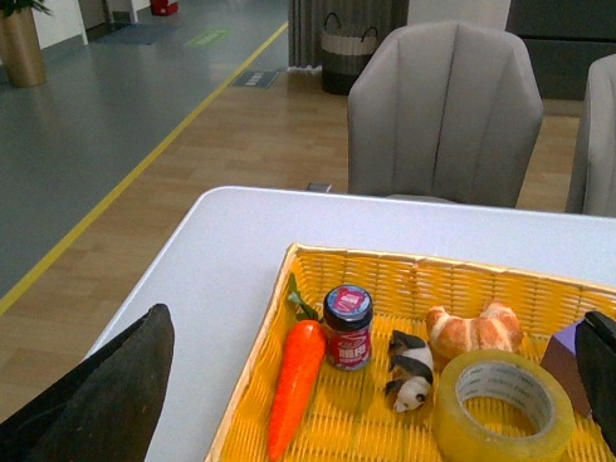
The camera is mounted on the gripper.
Q1. Please tell me the depth of the tape located at (x=503, y=417) as seen from the camera. Answer in cm. Leave out the unit.
A1. 46.4

Q2. How far does the point at (x=426, y=340) lie from the point of view of this shot (cm)? Leave out the unit.
A2. 53.7

Q3. Let me know the depth of the point at (x=426, y=134). Answer in cm. Leave out the unit.
A3. 105.0

Q4. If I'm looking through this camera, how far away is the point at (x=336, y=402) (cm)? Leave out the unit.
A4. 47.9

Q5. What's the depth to the point at (x=122, y=402) (cm)? Leave out the unit.
A5. 8.1

Q6. Where along the depth axis is the point at (x=154, y=369), counting from the camera (cm)? Leave out the unit.
A6. 9.1

Q7. which of the point at (x=380, y=446) and the point at (x=396, y=96) does the camera see from farther away
A7. point at (x=396, y=96)

Q8. How far is the point at (x=426, y=134) located from the tape located at (x=503, y=417) (cm)? Leave out the unit.
A8. 70.1

